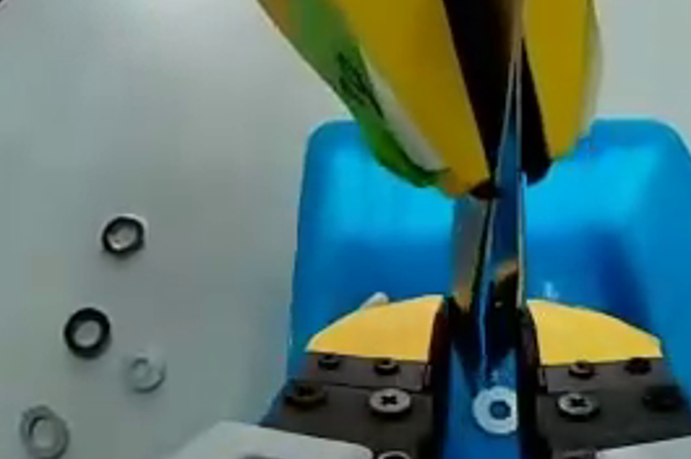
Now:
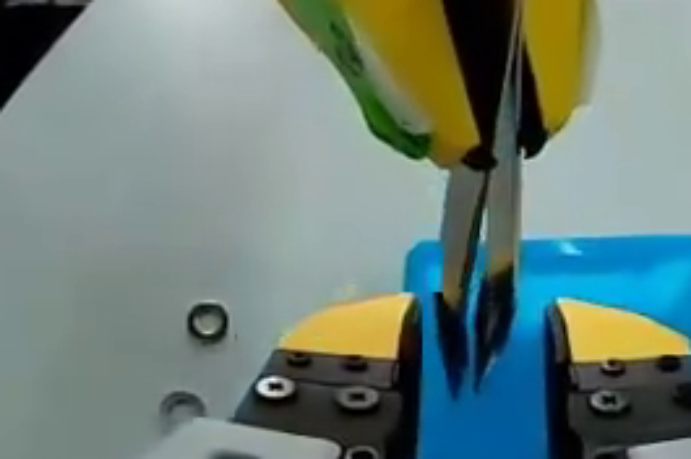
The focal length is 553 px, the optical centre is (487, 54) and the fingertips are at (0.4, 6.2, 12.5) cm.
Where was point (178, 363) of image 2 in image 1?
[96, 279]
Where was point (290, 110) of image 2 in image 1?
[239, 61]
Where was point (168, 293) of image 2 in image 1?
[90, 213]
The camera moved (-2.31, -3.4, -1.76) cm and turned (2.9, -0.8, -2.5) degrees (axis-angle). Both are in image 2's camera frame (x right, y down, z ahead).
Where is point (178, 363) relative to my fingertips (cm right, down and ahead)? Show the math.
In image 1: (96, 279)
Lens distortion: too large to triangulate
Estimated depth ≈ 16.5 cm
Right of the camera ≈ -11.9 cm
Down from the camera ≈ 12.0 cm
From the fingertips = (right, down, depth) - fingertips = (-11.9, 12.0, 16.5) - (0.4, 6.2, 12.5) = (-12.3, 5.8, 4.0) cm
If I closed now, would that point be between the fingertips? no
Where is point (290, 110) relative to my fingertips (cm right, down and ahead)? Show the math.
In image 1: (239, 61)
Lens distortion: too large to triangulate
Estimated depth ≈ 30.4 cm
Right of the camera ≈ -11.3 cm
Down from the camera ≈ 3.3 cm
From the fingertips = (right, down, depth) - fingertips = (-11.3, 3.3, 30.4) - (0.4, 6.2, 12.5) = (-11.7, -2.9, 17.9) cm
If I closed now, would that point be between the fingertips? no
